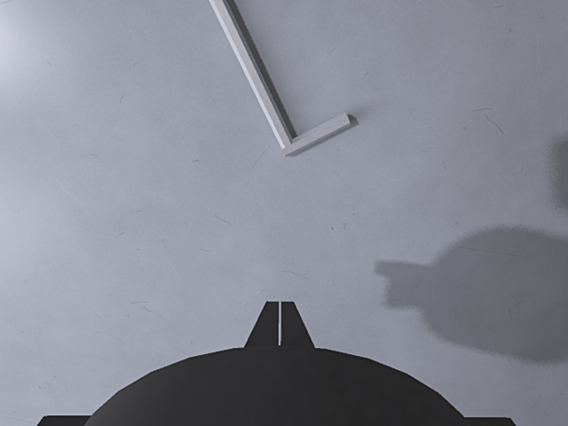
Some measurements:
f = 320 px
Operator: Which way must you shift to be aligned with pixel x=316, y=163: left or right?
a) left b) right
Robot: b
Operator: What is the projected distance from the fingertips to the hex key at x=264, y=92 along the approach direction?
a) 0.362 m b) 0.050 m c) 0.096 m d) 0.187 m
Robot: b
Operator: Where does pixel x=59, y=285 sit laterally compared with the fingertips?
a) 0.118 m to the right b) 0.118 m to the left
Robot: b
